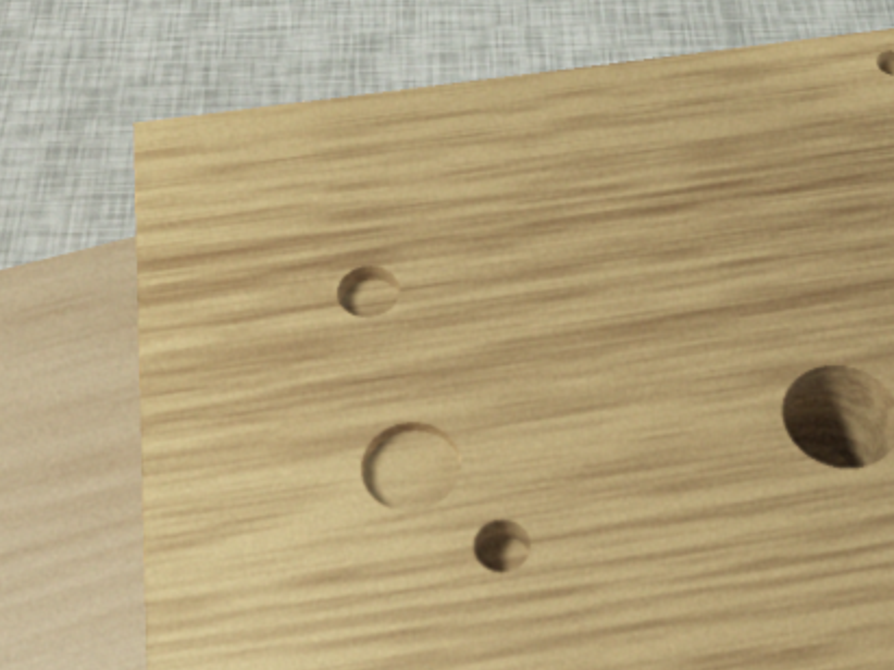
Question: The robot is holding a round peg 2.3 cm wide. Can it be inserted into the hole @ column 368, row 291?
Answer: no

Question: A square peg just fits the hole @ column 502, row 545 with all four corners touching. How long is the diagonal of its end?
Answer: 1.2 cm

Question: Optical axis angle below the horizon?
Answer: 57 degrees

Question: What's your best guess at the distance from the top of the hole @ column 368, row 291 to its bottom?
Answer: 0.5 cm

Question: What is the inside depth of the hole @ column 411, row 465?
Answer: 0.4 cm

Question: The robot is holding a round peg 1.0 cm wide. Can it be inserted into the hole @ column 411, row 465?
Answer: yes

